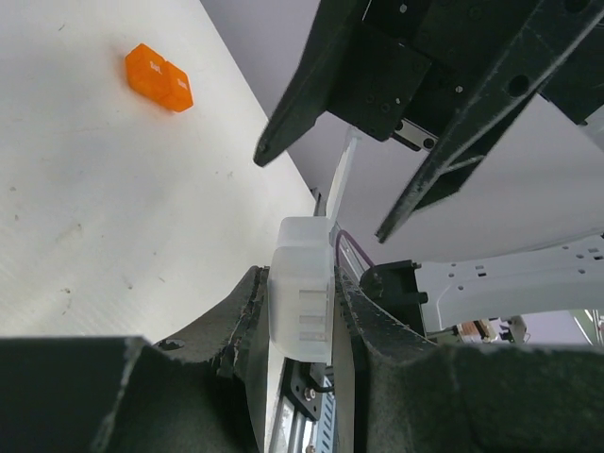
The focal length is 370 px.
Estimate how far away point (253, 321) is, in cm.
9.1
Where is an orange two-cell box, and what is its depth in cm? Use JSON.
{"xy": [154, 77], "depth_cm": 31.4}
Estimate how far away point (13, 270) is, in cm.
18.8
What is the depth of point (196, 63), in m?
0.431
